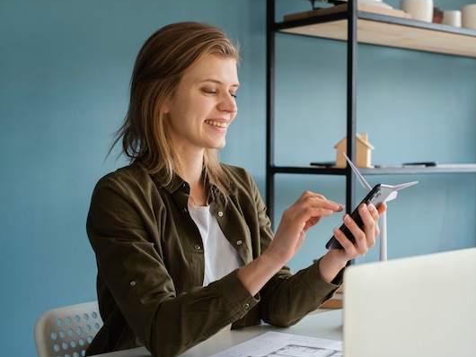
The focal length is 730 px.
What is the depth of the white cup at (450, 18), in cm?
269.3
